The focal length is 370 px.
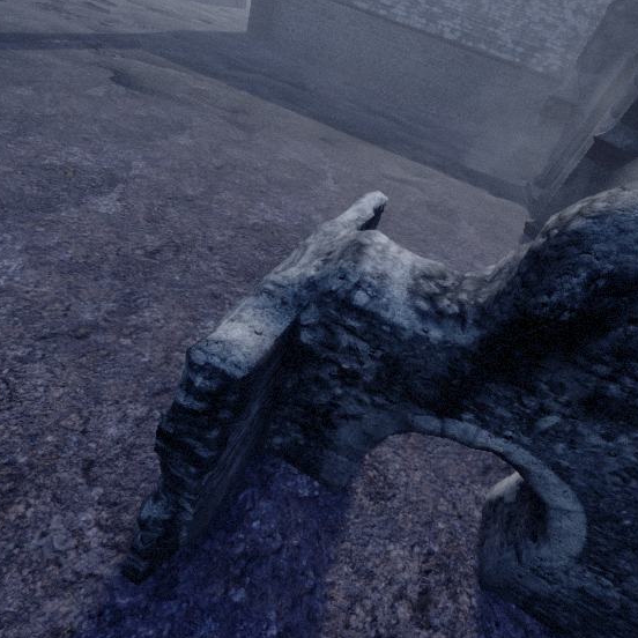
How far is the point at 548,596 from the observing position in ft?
8.92

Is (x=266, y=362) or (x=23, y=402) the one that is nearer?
(x=266, y=362)

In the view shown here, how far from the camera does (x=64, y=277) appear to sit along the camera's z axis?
4.05m

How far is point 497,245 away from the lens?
8511 mm

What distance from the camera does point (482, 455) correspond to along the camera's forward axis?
3975 millimetres

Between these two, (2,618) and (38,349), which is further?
(38,349)

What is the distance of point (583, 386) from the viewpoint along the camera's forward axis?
1.86 metres

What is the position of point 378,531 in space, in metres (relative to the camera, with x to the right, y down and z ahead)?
(0.49, 1.76, 3.06)

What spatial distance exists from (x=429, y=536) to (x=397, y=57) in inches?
958

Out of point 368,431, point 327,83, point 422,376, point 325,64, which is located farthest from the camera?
point 325,64

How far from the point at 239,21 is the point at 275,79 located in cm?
1576

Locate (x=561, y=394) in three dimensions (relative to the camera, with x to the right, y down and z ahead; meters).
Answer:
(1.22, 0.39, 1.93)

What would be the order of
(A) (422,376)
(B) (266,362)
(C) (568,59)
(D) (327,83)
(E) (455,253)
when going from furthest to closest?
(C) (568,59), (D) (327,83), (E) (455,253), (A) (422,376), (B) (266,362)

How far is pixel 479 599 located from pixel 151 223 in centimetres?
567

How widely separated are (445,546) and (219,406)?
2.54 metres

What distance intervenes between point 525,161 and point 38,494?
17.5 metres

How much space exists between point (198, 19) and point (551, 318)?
27.3 meters

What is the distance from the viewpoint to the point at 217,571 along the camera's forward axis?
251 cm

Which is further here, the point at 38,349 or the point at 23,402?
the point at 38,349

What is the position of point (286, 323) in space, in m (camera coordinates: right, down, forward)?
(-0.19, 0.03, 2.07)

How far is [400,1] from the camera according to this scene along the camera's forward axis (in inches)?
793

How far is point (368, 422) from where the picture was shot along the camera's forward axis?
8.45 feet

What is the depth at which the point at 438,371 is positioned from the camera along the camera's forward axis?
2.11m
